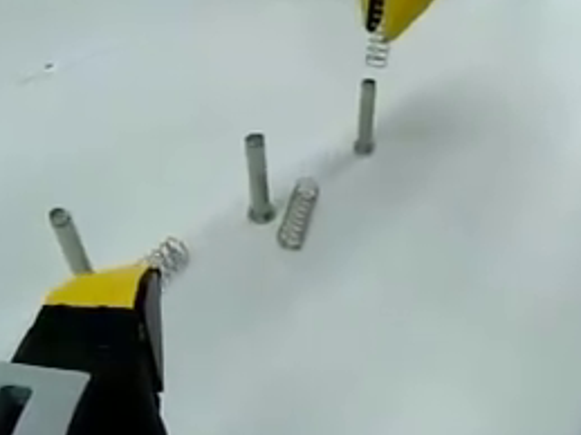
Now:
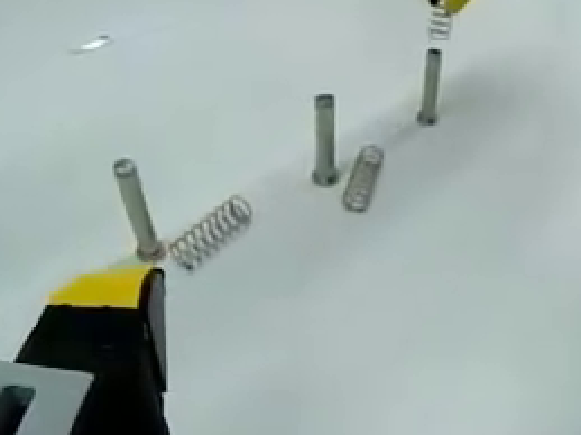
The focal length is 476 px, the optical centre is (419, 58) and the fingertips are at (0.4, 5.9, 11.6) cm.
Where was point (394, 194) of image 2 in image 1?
[331, 229]
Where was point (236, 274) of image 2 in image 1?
[176, 316]
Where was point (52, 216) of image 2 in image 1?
[2, 256]
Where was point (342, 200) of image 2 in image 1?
[277, 237]
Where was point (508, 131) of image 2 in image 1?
[450, 158]
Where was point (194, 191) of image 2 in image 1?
[135, 229]
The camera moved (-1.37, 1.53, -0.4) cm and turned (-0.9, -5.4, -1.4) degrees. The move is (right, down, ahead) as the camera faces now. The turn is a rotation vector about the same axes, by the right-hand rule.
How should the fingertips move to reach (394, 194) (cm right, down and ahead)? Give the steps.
Same point in image 1: (331, 229)
Lens distortion: too large to triangulate
Estimated depth ≈ 28.4 cm
Right of the camera ≈ -1.6 cm
Down from the camera ≈ 8.3 cm
From the fingertips = (right, down, depth) − fingertips = (-1.6, 8.3, 28.4) − (0.4, 5.9, 11.6) = (-2.0, 2.4, 16.8) cm
Is that point where the fingertips would close? no
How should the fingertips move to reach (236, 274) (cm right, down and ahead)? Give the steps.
Same point in image 1: (176, 316)
Lens distortion: too large to triangulate
Estimated depth ≈ 20.7 cm
Right of the camera ≈ -9.1 cm
Down from the camera ≈ 10.8 cm
From the fingertips = (right, down, depth) − fingertips = (-9.1, 10.8, 20.7) − (0.4, 5.9, 11.6) = (-9.5, 4.9, 9.1) cm
Is that point where the fingertips would close? no
